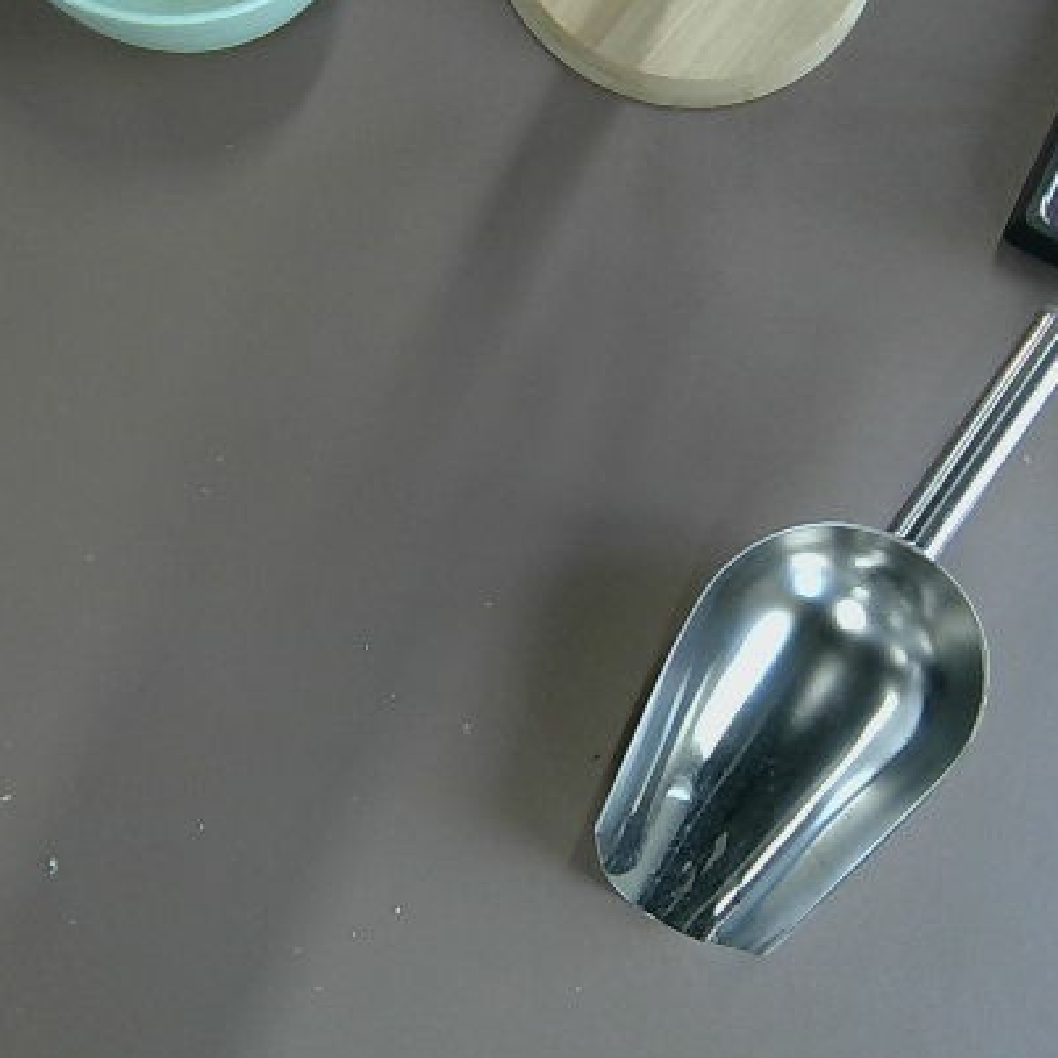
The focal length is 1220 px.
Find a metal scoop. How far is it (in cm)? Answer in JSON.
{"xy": [817, 696], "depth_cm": 40.9}
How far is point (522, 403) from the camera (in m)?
0.434
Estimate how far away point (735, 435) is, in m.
0.438
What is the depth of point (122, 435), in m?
0.422
